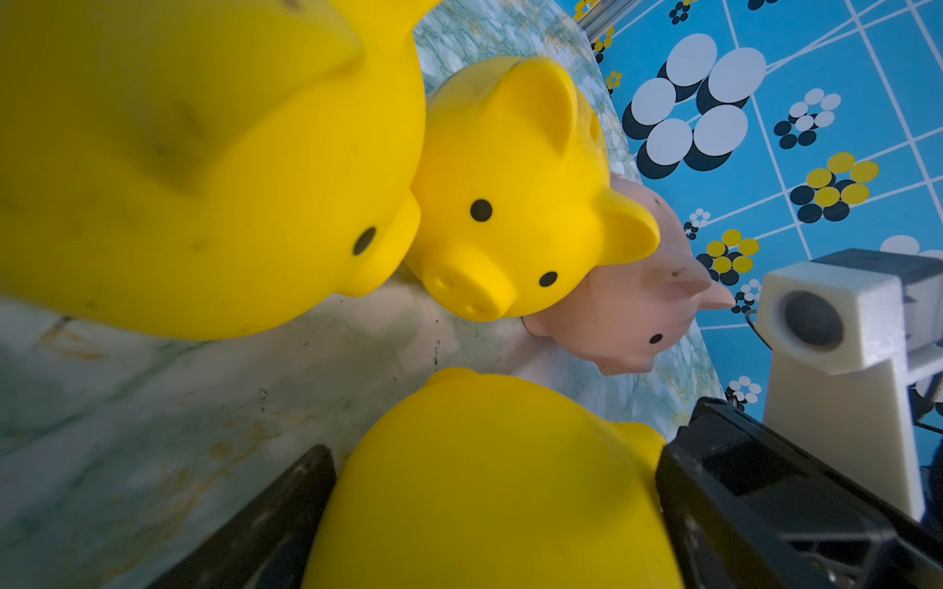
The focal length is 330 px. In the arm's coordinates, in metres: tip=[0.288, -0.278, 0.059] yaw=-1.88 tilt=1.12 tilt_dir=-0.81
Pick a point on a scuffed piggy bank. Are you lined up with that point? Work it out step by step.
Scuffed piggy bank: at (548, 467)
Going straight down, the gripper lands at: (487, 464)
Gap right in the image ≈ -0.004 m
Gap up in the image ≈ 0.001 m
Image right, in the arm's axes = (cos(yaw), sin(yaw)) = (cos(-1.88), sin(-1.88)) = (-0.304, -0.953)
Image up, in the arm's axes = (-sin(yaw), cos(yaw)) = (0.953, -0.304)
Move = gap right × image right + gap up × image up = -0.004 × (-0.304, -0.953) + 0.001 × (0.953, -0.304) = (0.002, 0.004) m
Goal = tip + move = (0.288, -0.278) + (0.002, 0.004) = (0.290, -0.274) m
Length of the move = √(0.002² + 0.004²) = 0.004 m
Lined up (within 0.02 m)? 0.004 < 0.02, so yes
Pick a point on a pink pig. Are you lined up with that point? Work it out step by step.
Pink pig: at (624, 315)
Going straight down, the gripper lands at: (487, 464)
Gap right in the image ≈ 0.100 m
Gap up in the image ≈ 0.065 m
Image right, in the arm's axes = (cos(yaw), sin(yaw)) = (cos(-1.88), sin(-1.88)) = (-0.304, -0.953)
Image up, in the arm's axes = (-sin(yaw), cos(yaw)) = (0.953, -0.304)
Move = gap right × image right + gap up × image up = 0.100 × (-0.304, -0.953) + 0.065 × (0.953, -0.304) = (0.032, -0.115) m
Goal = tip + move = (0.288, -0.278) + (0.032, -0.115) = (0.320, -0.393) m
Length of the move = √(0.032² + (-0.115)²) = 0.119 m
Lined up (within 0.02 m)? 0.119 ≥ 0.02, so no
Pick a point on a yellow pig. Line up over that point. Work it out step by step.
Yellow pig: at (211, 136)
Going straight down, the gripper lands at: (487, 464)
Gap right in the image ≈ -0.079 m
Gap up in the image ≈ 0.042 m
Image right, in the arm's axes = (cos(yaw), sin(yaw)) = (cos(-1.88), sin(-1.88)) = (-0.304, -0.953)
Image up, in the arm's axes = (-sin(yaw), cos(yaw)) = (0.953, -0.304)
Move = gap right × image right + gap up × image up = -0.079 × (-0.304, -0.953) + 0.042 × (0.953, -0.304) = (0.064, 0.063) m
Goal = tip + move = (0.288, -0.278) + (0.064, 0.063) = (0.352, -0.215) m
Length of the move = √(0.064² + 0.063²) = 0.090 m
Lined up to begin with (within 0.02 m)? 0.090 ≥ 0.02, so no
